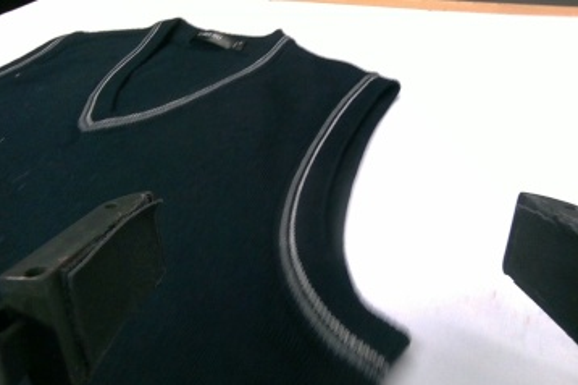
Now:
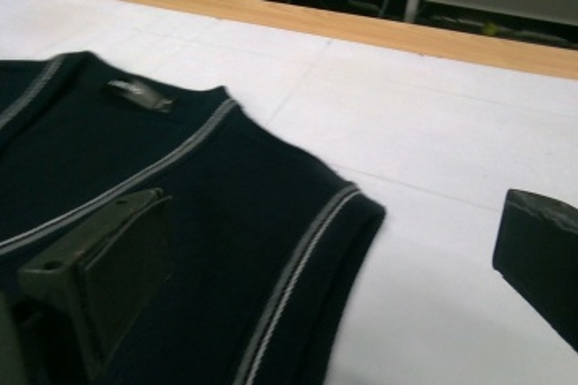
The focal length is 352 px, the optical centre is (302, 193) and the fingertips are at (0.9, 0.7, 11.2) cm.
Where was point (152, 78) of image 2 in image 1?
[228, 32]
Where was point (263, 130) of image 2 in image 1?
[311, 51]
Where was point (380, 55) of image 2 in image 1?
[397, 9]
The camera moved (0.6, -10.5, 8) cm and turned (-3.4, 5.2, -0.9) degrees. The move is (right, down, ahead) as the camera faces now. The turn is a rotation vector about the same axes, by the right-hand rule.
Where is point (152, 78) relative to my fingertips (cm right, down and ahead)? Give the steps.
Same point in image 1: (228, 32)
Lens distortion: small
Corrected for the turn = (228, 32) rotated by (3.4, -5.2, 0.9) degrees = (194, 0)
Parallax in y = 0 - 78 = -78 px
Pixels from centre = 0 - 193 = -193 px
Depth = (focal length · move down - pixels from centre · move ahead) / parallax = (352 · (-10.5) - (-193) · 8) / (-78) = (-3696 - (-1544)) / (-78) = -2152 / (-78) = 27.6 cm
Right of the camera = (x - centre x) · depth / focal length = (152 - 302) · 27.6 / 352 = -11.8 cm
Down from the camera = (y - centre y) · depth / focal length = (78 - 193) · 27.6 / 352 = -9.0 cm
Offset = (right, down, depth) - fingertips = (-11.8, -9.0, 27.6) - (0.9, 0.7, 11.2) = (-12.7, -9.7, 16.4) cm
Would the fingertips close on that exact spot? no
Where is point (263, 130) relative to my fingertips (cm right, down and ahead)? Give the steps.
Same point in image 1: (311, 51)
Lens distortion: small
Corrected for the turn = (311, 51) rotated by (3.4, -5.2, 0.9) degrees = (281, 26)
Parallax in y = 26 - 130 = -104 px
Pixels from centre = 26 - 193 = -167 px
Depth = (focal length · move down - pixels from centre · move ahead) / parallax = (352 · (-10.5) - (-167) · 8) / (-104) = (-3696 - (-1336)) / (-104) = -2360 / (-104) = 22.7 cm
Right of the camera = (x - centre x) · depth / focal length = (263 - 302) · 22.7 / 352 = -2.5 cm
Down from the camera = (y - centre y) · depth / focal length = (130 - 193) · 22.7 / 352 = -4.1 cm
Offset = (right, down, depth) - fingertips = (-2.5, -4.1, 22.7) - (0.9, 0.7, 11.2) = (-3.4, -4.8, 11.5) cm
Would the fingertips close on that exact spot? no
